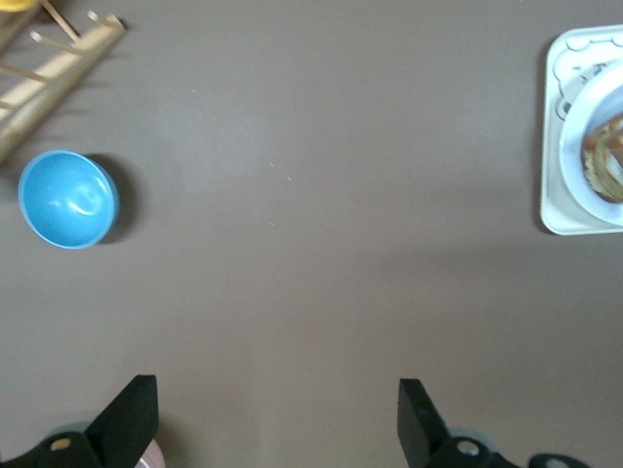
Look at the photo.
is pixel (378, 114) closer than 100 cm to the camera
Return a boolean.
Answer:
true
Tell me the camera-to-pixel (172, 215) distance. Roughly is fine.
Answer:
~61 cm
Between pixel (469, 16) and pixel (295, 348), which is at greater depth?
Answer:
pixel (295, 348)
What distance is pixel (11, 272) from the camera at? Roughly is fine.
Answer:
~64 cm
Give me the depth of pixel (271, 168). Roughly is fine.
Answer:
~59 cm
